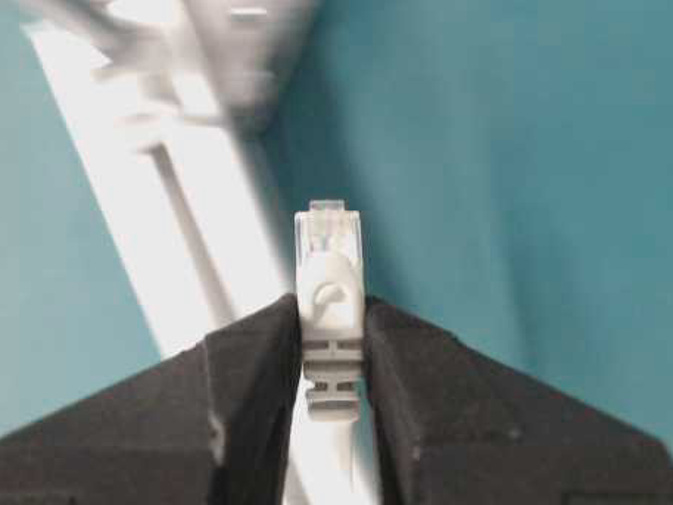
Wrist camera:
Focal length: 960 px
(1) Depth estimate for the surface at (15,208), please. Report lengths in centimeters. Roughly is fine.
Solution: 24 cm
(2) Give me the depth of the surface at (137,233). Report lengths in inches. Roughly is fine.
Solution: 8 in
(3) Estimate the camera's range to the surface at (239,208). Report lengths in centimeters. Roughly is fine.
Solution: 20 cm
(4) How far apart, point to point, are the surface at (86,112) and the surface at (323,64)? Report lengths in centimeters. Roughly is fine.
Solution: 6 cm
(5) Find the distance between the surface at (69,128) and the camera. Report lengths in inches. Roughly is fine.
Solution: 9 in
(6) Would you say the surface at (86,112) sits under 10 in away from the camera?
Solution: yes
